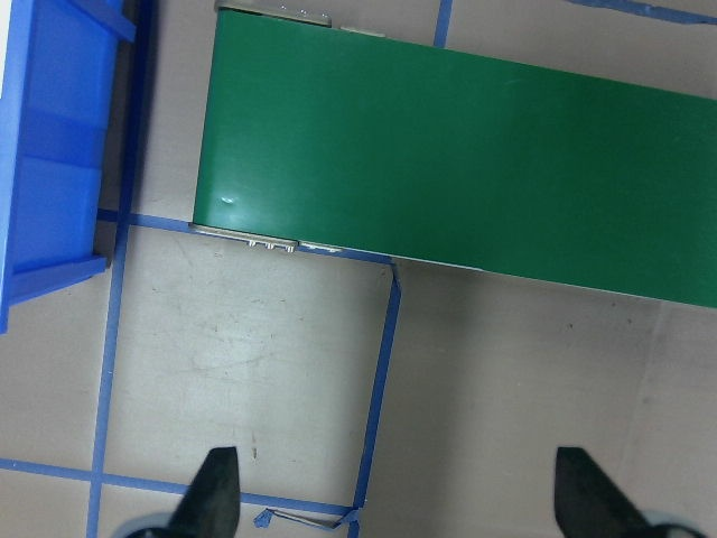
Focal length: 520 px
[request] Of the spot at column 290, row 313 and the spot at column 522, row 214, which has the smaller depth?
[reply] spot at column 522, row 214
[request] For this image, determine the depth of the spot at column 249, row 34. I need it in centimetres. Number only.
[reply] 36.0
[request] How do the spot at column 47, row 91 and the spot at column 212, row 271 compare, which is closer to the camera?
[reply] spot at column 47, row 91
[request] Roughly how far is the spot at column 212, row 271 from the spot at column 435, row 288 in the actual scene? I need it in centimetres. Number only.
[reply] 19.6
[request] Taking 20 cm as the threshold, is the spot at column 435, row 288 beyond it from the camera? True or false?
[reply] True.
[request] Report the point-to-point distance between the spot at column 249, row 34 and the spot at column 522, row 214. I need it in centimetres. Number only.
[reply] 23.2
